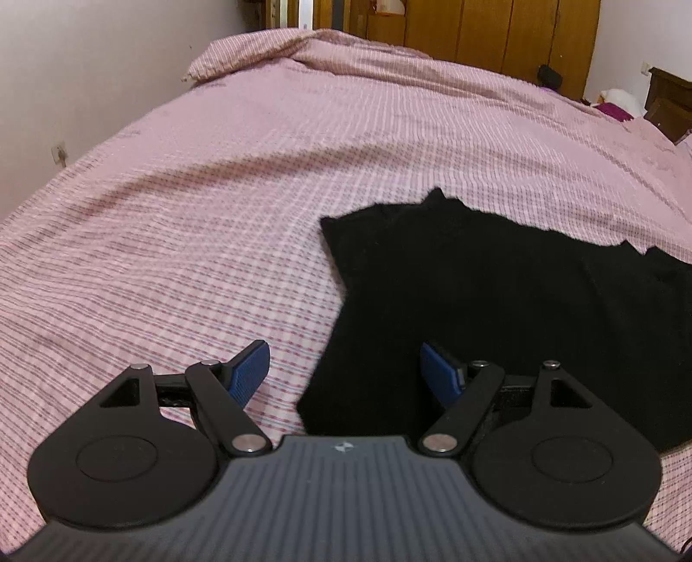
Q1. Pixel [452, 430] vs the pink checked bedspread at [195, 225]: is the first one farther from the camera?
A1. no

Q2. Does the black garment at [498, 302] lie beyond 10 cm of the camera?
A2. yes

Q3. Find the distance between the pink checked bedspread at [195, 225] and the pillow at [259, 52].
A3. about 79.0 cm

Q4. 13 cm — is pixel [326, 198] closer than that to the camera?
A4. no

Q5. From the camera, how far is the pillow at [259, 52]?
A5. about 76.3 cm

